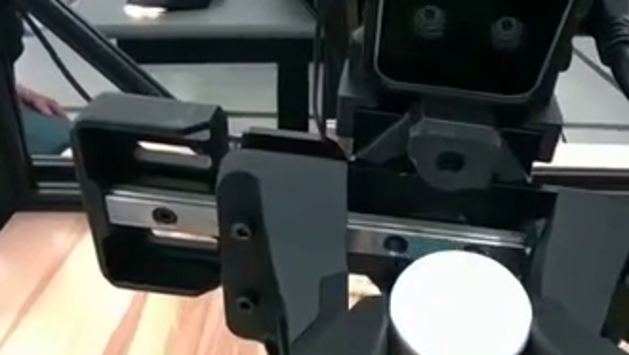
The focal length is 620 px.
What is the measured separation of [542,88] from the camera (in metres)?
0.155

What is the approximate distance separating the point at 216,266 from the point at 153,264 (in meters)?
0.017

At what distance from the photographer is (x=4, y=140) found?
0.568 metres

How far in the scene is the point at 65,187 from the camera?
0.607 m

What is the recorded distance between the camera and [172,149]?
168 millimetres

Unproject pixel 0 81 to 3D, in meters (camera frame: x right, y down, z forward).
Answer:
(-0.253, -0.077, 0.547)

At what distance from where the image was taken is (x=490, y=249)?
0.157m

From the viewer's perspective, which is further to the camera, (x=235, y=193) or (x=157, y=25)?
(x=157, y=25)

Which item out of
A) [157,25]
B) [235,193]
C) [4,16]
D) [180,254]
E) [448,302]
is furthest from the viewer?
[157,25]

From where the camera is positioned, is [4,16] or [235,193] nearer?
[235,193]

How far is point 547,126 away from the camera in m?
0.158

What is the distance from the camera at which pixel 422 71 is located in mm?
157

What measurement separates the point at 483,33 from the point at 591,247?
0.185 ft

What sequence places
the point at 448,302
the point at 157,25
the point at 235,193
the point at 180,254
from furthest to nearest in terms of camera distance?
the point at 157,25, the point at 180,254, the point at 235,193, the point at 448,302

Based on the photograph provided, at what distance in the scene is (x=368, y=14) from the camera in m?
0.149

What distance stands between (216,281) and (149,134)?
52 millimetres

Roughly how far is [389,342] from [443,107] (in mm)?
83

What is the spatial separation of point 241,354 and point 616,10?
0.350 m

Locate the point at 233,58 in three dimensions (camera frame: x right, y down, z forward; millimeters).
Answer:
(-116, -175, 954)

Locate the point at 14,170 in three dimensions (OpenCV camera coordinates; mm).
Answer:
(-261, -4, 582)

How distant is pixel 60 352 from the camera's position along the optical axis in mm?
437

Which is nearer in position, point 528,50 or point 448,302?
point 448,302

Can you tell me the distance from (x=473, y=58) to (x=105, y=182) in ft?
0.320
